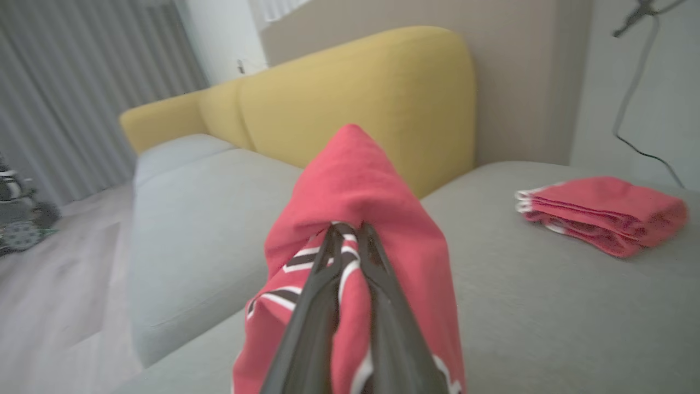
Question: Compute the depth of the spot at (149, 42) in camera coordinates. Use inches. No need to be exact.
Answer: 105

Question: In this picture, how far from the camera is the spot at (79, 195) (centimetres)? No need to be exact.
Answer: 265

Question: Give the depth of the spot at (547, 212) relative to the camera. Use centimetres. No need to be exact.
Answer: 35

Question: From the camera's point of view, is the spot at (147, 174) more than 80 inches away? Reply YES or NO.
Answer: NO

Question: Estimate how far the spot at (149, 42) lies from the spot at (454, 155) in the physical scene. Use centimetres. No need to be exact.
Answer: 345

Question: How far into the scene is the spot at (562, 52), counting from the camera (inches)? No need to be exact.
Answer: 22

